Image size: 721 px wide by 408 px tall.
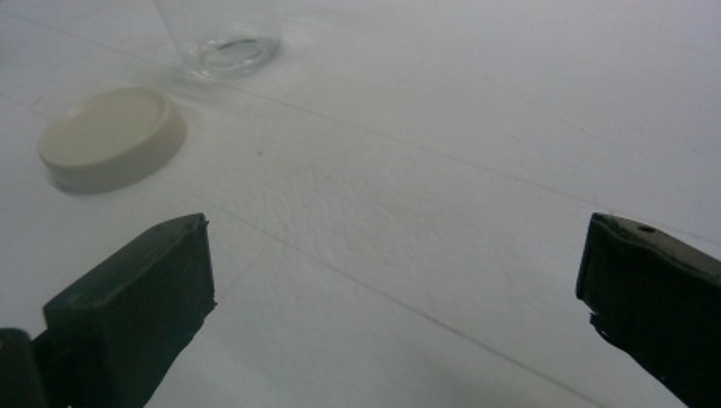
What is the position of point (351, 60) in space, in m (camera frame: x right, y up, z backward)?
(-0.007, 0.113, -0.291)

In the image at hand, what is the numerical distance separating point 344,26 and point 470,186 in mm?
213

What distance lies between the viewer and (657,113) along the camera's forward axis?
0.22 metres

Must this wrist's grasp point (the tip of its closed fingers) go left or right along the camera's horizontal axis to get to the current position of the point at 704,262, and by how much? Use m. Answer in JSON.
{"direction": "right", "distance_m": 0.052}

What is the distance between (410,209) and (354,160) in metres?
0.05

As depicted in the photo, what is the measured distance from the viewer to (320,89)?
27.0 centimetres

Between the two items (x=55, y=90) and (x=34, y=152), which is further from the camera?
(x=55, y=90)

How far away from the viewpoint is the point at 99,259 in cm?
18.8

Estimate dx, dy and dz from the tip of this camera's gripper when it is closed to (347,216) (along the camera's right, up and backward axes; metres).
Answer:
(-0.015, 0.000, -0.080)

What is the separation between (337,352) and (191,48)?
0.996 feet

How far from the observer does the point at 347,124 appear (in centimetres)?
24.1

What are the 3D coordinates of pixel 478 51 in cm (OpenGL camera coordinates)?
(9.1, 11.6, -28.2)

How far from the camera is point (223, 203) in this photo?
207 mm

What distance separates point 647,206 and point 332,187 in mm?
158

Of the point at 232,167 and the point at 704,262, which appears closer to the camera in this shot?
the point at 704,262

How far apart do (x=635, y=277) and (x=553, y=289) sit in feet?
0.31

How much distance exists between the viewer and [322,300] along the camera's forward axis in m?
0.17

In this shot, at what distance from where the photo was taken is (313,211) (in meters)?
0.20

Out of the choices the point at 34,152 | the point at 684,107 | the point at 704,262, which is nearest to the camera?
the point at 704,262

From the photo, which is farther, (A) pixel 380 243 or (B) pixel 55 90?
(B) pixel 55 90

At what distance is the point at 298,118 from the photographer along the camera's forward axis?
0.823ft

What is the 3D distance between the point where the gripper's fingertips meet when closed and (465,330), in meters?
0.07

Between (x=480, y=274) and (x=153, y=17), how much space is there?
415 mm

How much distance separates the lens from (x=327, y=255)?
179mm

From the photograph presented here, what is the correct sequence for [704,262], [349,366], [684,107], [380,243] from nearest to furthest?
[704,262]
[349,366]
[380,243]
[684,107]

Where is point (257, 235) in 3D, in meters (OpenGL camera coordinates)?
(-0.053, -0.016, -0.191)

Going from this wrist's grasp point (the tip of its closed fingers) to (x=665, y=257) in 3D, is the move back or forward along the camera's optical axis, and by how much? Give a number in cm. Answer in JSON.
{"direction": "back", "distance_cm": 4.7}
